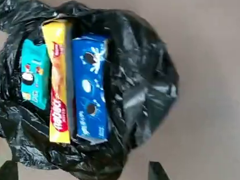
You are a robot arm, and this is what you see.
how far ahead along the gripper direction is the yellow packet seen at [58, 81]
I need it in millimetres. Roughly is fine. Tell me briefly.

About 178 mm, forward only.

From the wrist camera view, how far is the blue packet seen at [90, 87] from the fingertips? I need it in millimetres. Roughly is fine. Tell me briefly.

My estimate: 204 mm.

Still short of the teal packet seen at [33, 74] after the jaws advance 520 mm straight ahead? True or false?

False.

